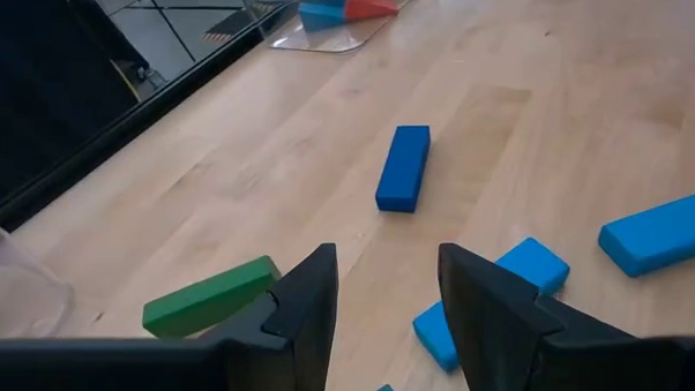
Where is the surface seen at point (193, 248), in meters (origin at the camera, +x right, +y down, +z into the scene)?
(-0.108, 0.037, 0.262)

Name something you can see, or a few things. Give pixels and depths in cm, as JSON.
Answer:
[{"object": "green bar", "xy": [209, 298], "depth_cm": 20.0}, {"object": "blue block", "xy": [533, 265], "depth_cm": 17.9}, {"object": "darker blue bar", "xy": [404, 167], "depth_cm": 24.7}]

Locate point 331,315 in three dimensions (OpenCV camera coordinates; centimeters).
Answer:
(-0.4, 3.0, 9.3)

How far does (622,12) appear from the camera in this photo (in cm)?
34.2

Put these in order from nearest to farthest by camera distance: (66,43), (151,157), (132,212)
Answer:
(132,212)
(151,157)
(66,43)

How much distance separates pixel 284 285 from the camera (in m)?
0.08

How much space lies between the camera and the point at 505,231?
0.21m

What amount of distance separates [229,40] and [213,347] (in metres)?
0.51

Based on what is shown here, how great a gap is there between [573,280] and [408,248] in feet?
0.28

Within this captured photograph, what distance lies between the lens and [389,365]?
6.96 inches

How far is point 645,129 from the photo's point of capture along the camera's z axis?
0.24 meters

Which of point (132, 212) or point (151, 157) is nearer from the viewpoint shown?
point (132, 212)

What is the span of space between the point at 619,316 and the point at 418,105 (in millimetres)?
208

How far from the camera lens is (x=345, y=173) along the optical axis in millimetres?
278

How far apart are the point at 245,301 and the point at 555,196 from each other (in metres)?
0.19

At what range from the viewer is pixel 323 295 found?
8.1 cm

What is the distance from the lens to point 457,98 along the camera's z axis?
309mm

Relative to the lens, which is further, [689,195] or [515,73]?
[515,73]
